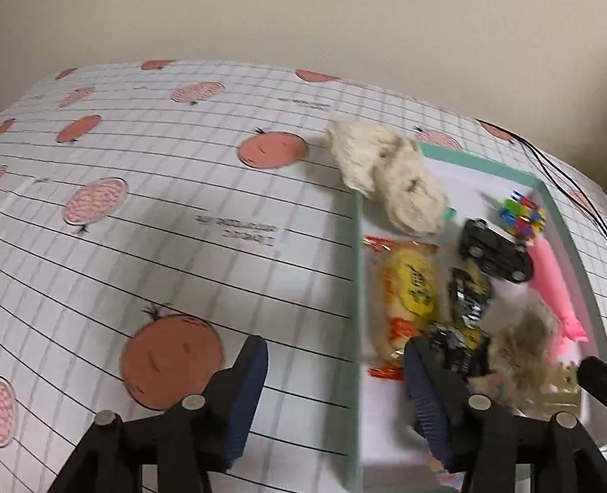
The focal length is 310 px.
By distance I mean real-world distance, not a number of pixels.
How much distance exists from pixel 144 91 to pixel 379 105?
343 mm

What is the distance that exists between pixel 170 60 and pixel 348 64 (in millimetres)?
321

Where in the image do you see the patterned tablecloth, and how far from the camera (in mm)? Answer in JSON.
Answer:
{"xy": [133, 245], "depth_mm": 222}

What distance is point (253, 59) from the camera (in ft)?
1.504

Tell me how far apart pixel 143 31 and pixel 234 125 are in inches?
15.82

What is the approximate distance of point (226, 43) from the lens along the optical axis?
1.466 feet

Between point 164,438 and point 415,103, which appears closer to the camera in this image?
point 164,438

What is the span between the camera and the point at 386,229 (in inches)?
9.68

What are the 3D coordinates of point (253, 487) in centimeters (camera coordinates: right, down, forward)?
(-3.2, 13.2, 13.3)

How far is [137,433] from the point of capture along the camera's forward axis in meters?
0.065

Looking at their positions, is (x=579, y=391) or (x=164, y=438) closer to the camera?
(x=164, y=438)

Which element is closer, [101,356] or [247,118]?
[101,356]

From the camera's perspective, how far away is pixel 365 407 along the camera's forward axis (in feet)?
0.537

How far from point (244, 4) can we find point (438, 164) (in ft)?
1.348

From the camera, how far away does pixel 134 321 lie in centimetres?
18.6

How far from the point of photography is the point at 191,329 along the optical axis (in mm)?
188

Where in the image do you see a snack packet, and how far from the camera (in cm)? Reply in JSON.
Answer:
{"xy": [409, 290], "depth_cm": 18.2}

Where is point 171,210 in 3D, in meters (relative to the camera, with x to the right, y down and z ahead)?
(-0.112, -0.032, 0.246)

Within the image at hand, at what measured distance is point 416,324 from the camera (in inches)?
6.70
